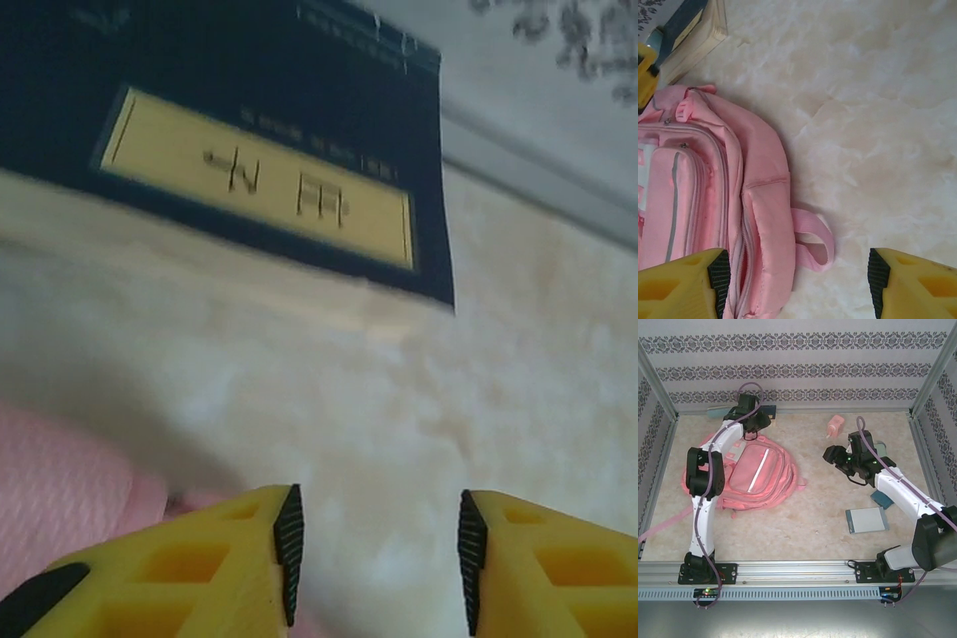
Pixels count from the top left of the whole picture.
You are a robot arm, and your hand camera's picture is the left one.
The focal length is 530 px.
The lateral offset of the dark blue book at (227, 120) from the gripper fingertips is 4.7 centimetres to the left.
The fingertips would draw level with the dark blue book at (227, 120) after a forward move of 9.9 centimetres.
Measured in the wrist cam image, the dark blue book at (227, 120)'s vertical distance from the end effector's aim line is 5.8 centimetres up.
